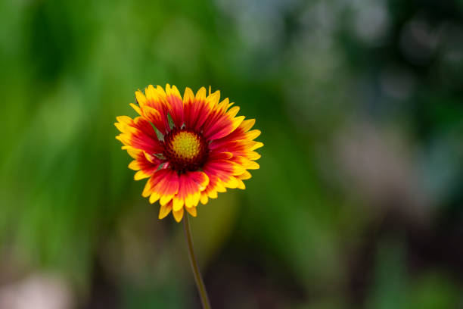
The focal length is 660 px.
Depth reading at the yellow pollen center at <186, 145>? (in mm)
296

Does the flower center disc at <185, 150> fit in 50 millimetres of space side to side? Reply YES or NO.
YES.

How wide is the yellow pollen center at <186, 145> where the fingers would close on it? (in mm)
12

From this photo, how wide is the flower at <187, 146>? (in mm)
63

